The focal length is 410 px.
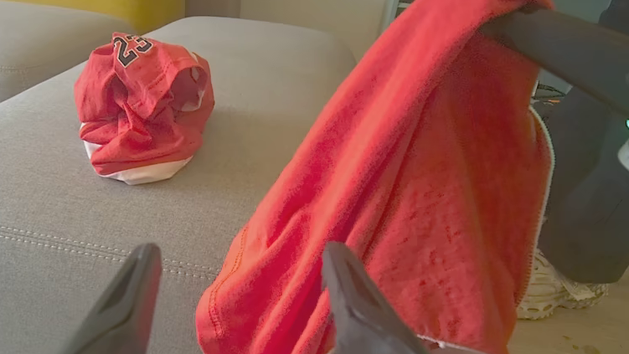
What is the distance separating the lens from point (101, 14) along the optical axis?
1055 mm

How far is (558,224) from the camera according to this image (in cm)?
81.0

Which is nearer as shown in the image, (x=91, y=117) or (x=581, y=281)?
(x=91, y=117)

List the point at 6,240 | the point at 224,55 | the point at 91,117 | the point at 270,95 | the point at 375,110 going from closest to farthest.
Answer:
the point at 375,110 → the point at 6,240 → the point at 91,117 → the point at 270,95 → the point at 224,55

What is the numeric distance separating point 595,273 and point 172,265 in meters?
0.803

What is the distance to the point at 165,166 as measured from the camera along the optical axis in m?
0.395

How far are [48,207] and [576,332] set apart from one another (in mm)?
957

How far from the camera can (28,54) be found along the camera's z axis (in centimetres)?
73.5

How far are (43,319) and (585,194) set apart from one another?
0.854m

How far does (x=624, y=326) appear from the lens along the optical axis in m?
0.896

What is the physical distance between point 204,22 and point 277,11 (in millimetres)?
557

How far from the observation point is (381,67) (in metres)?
0.176

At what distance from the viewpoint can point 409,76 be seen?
6.41 inches

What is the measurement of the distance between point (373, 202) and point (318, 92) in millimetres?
541

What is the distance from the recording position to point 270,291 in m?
0.210

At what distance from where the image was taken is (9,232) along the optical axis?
34.0 centimetres

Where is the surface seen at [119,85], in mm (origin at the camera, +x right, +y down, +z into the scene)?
(-190, -90, 381)

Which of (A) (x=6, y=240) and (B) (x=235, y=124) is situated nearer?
(A) (x=6, y=240)

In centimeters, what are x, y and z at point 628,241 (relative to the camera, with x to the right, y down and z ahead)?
(53.4, 11.2, 76.4)

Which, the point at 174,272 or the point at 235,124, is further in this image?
the point at 235,124

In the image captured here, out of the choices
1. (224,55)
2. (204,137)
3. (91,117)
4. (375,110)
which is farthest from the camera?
(224,55)

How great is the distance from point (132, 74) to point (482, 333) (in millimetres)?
338

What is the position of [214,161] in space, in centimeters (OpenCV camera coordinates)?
(-11.1, -1.7, 44.4)
